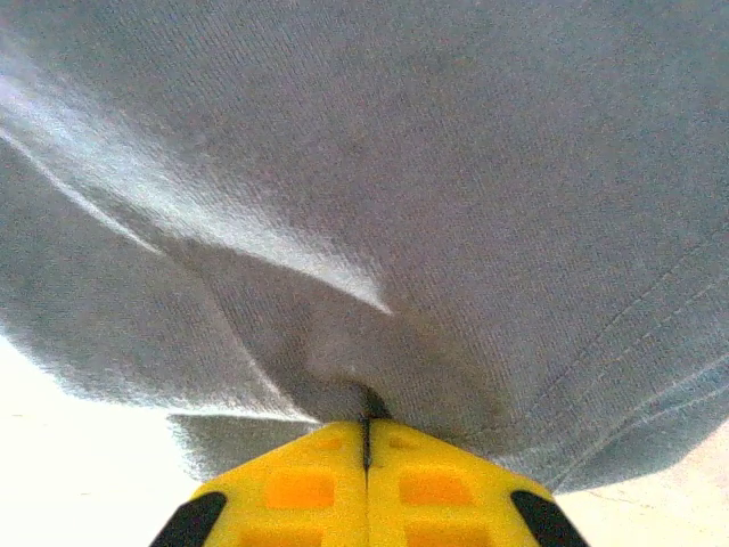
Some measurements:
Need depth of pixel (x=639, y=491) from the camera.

11.9 centimeters

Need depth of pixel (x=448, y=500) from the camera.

7.2 centimeters

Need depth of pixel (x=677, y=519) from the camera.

11.7 centimeters

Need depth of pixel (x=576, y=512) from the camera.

12.5 centimeters

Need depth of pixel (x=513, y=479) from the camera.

6.6 centimeters

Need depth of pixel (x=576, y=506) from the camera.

12.5 centimeters

